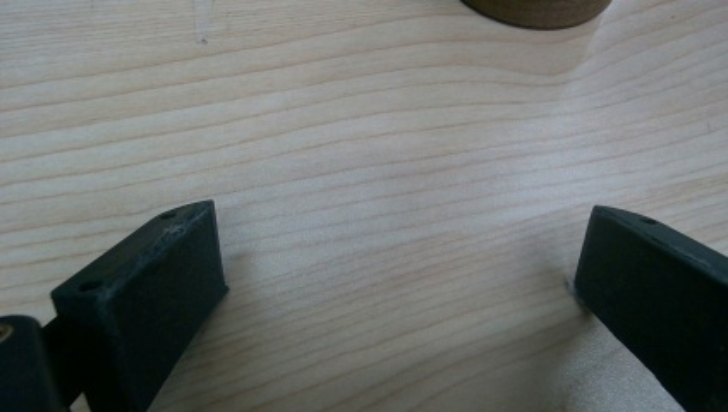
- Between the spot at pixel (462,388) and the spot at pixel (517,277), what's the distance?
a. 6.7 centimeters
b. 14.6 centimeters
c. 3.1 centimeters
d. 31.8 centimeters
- c.
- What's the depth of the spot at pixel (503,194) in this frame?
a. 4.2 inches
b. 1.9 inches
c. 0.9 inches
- a.
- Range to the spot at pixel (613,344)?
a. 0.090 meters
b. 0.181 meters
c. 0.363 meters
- a.
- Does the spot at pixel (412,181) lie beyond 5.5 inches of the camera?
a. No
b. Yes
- a.
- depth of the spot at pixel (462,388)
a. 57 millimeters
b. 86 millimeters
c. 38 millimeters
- b.
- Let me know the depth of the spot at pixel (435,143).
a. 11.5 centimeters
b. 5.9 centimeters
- a.
